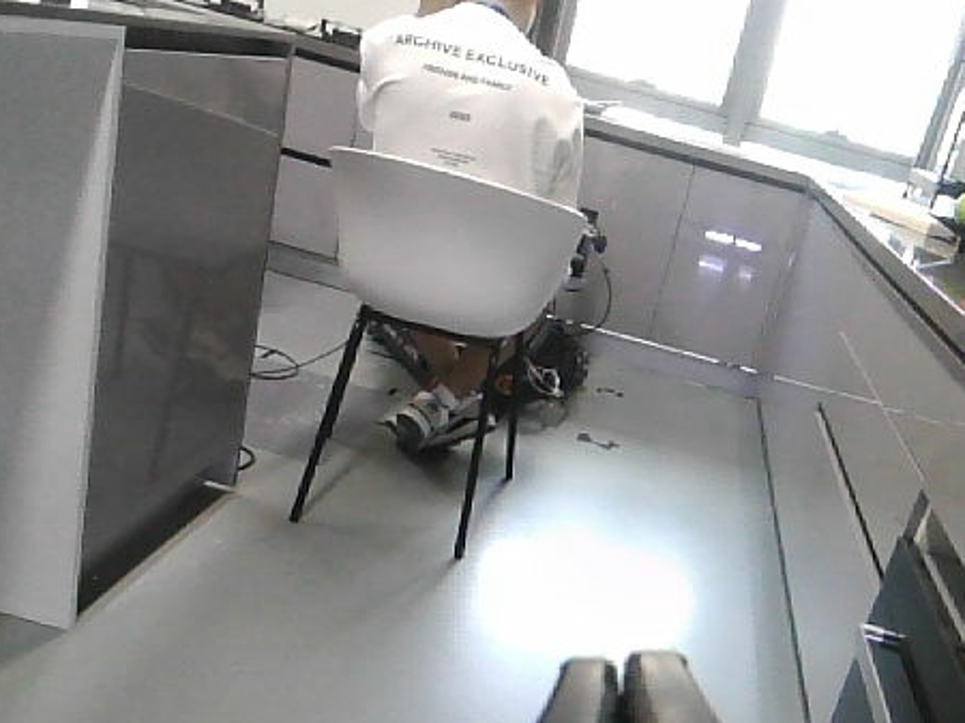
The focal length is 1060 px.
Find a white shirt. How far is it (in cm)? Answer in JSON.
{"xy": [462, 93], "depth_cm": 199.0}
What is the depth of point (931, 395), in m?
1.536
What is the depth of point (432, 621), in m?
1.972
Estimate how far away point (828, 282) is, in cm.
280.7
